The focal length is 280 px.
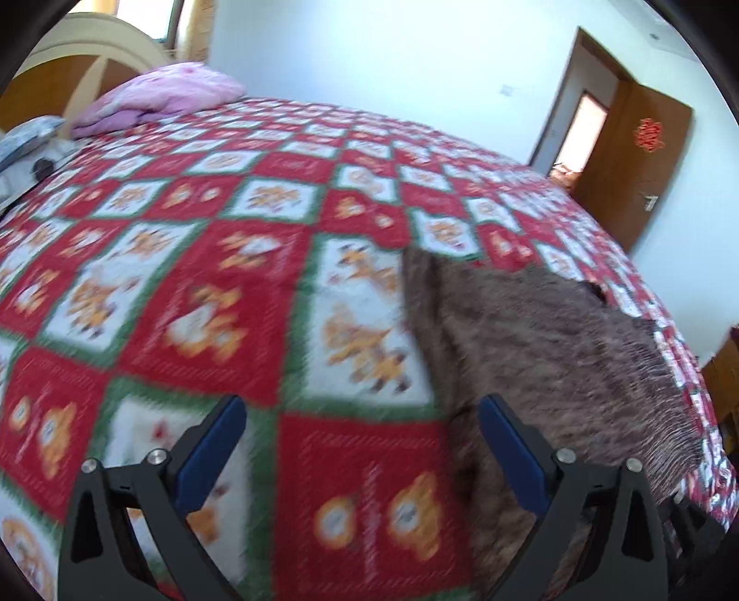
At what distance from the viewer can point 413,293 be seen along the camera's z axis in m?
0.191

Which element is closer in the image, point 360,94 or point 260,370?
point 260,370

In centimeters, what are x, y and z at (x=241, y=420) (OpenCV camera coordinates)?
(-4.7, 4.1, 9.8)

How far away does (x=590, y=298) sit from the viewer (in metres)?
0.250

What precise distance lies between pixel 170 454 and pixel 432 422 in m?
0.122

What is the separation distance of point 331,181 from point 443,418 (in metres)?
0.283

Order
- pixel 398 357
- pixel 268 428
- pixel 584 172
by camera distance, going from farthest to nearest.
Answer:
pixel 584 172
pixel 398 357
pixel 268 428

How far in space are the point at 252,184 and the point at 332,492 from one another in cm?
29.2

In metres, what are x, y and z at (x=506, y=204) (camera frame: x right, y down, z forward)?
(0.249, -0.191, 0.412)

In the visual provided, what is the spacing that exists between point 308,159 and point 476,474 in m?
0.396

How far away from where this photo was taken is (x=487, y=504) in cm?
10.6

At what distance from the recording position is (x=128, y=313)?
12.8 cm

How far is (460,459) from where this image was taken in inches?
4.57

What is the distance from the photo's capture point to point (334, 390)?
13.7 centimetres

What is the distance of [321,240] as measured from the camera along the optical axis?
0.727 feet

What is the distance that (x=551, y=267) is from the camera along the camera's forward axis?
296 millimetres

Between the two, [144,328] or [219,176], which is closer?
[144,328]

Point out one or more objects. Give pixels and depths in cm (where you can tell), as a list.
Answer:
- folded pink quilt [161,97]
- pillow [27,138]
- brown knit garment [554,346]: 18.8 cm
- brown door [637,166]
- wooden headboard [55,83]
